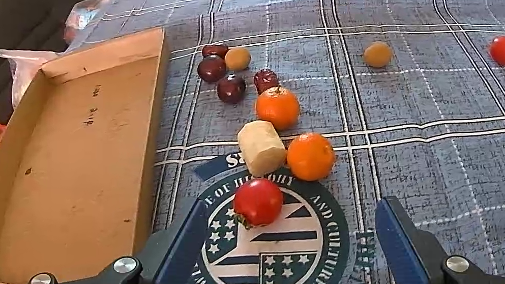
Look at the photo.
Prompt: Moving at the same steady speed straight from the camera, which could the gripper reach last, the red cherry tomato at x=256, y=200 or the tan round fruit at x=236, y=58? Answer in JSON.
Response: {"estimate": "the tan round fruit"}

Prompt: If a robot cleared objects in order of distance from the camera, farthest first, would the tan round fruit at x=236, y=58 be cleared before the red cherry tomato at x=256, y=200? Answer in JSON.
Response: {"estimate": "yes"}

